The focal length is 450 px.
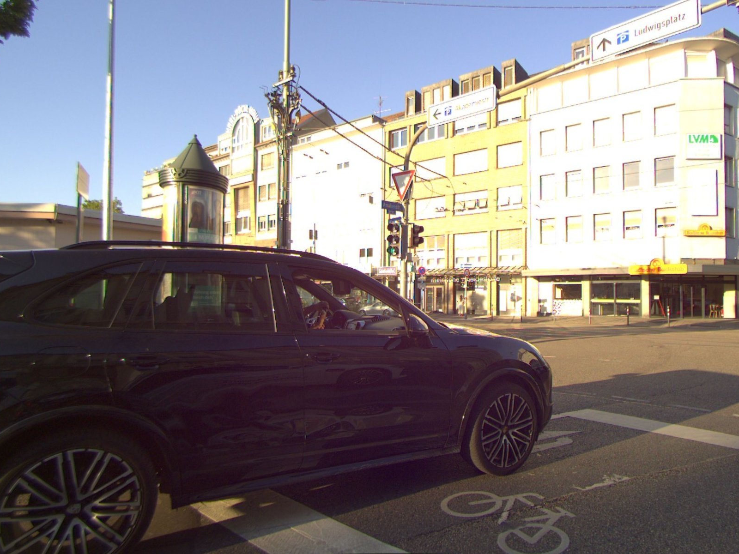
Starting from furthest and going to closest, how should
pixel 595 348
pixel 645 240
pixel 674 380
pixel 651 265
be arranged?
pixel 645 240 → pixel 651 265 → pixel 595 348 → pixel 674 380

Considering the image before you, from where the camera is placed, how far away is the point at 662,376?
7.47 metres

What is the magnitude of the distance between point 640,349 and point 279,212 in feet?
35.5

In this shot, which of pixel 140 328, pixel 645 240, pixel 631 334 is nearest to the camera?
pixel 140 328

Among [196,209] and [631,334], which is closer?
[196,209]

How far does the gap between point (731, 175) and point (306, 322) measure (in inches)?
1309

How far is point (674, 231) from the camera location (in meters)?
26.7

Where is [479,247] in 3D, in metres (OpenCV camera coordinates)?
(8.61, -2.21, 35.14)

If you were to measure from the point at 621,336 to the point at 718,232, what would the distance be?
1809cm

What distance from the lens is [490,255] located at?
34.3 metres

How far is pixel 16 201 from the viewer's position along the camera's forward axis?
1495 centimetres

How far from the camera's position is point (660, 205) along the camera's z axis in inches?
1077

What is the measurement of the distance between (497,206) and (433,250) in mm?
6496

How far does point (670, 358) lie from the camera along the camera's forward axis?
31.2 ft

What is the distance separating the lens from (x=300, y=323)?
4180 mm

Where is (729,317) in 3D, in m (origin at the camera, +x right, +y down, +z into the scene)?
(20.60, 2.24, 24.87)

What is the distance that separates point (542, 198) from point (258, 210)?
31.5 meters

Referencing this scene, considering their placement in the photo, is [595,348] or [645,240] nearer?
[595,348]

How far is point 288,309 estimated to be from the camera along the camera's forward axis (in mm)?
3475

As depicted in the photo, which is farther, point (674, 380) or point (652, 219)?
point (652, 219)

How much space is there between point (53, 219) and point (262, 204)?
118 ft

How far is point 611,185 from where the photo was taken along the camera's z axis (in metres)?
29.0

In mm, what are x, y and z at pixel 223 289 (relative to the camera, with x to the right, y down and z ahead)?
(-880, 72, 2808)
